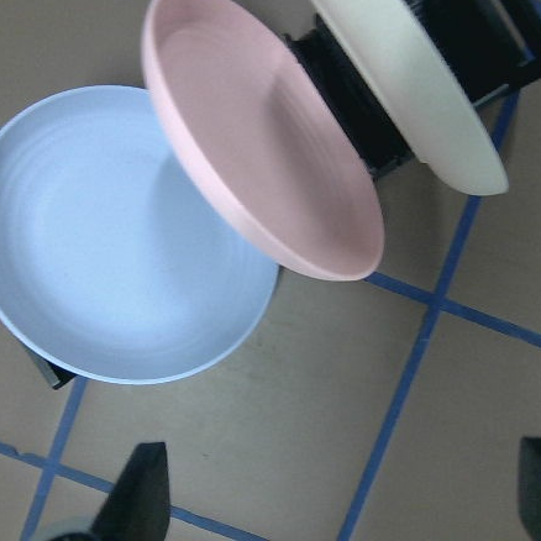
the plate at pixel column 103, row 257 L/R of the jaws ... left
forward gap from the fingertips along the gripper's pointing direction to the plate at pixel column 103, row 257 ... 0.258 meters
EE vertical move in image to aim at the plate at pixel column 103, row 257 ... up
